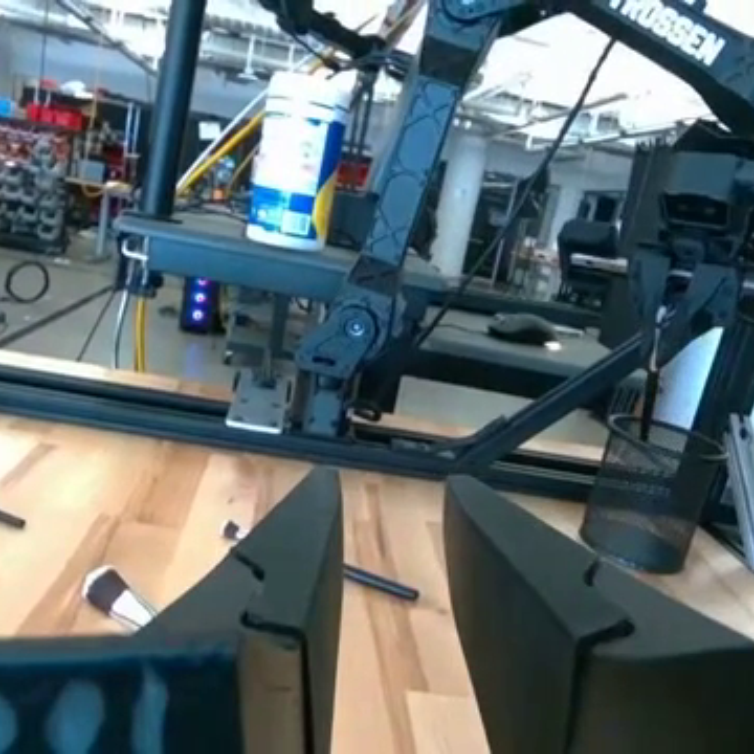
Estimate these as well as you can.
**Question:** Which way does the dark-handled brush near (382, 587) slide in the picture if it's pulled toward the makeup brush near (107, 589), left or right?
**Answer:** left

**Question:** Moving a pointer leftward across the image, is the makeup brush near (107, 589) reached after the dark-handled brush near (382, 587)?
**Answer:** yes

